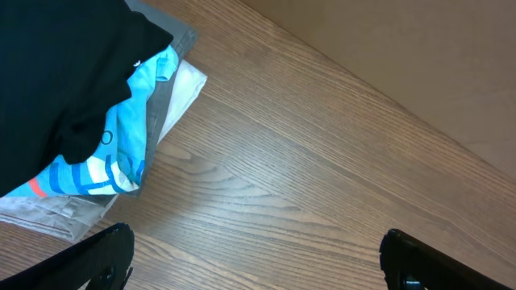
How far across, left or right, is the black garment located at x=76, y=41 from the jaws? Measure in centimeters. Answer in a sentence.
The horizontal offset in the image from the tool tip to the black garment located at x=76, y=41 is 15.6 centimetres to the left.
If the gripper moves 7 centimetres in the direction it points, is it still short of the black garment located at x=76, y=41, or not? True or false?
True
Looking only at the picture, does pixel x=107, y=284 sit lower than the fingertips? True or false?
True.
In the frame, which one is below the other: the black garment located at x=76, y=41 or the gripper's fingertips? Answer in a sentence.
In the frame, the gripper's fingertips are below the black garment located at x=76, y=41.
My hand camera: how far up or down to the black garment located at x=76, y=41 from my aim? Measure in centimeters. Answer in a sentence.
Relative to where the jaws point in the wrist view, the black garment located at x=76, y=41 is 5.5 centimetres up.
